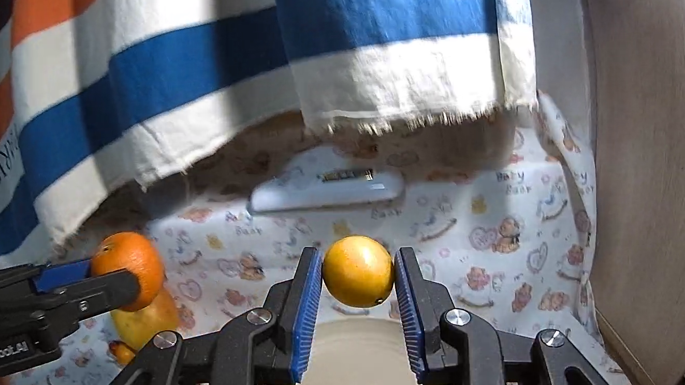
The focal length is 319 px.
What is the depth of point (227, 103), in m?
0.265
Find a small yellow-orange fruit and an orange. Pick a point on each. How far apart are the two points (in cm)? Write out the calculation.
Small yellow-orange fruit: at (357, 271), depth ≈ 11.1 cm
Orange: at (146, 256), depth ≈ 14.6 cm
Offset in the image plane ≈ 12.0 cm
Depth offset = 14.6 - 11.1 = 3.5 cm
Total distance = sqrt(offset in the image plane^2 + depth offset^2) = sqrt(12.0^2 + 3.5^2) = 12.5 cm
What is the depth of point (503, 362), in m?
0.059
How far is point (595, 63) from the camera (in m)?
0.229
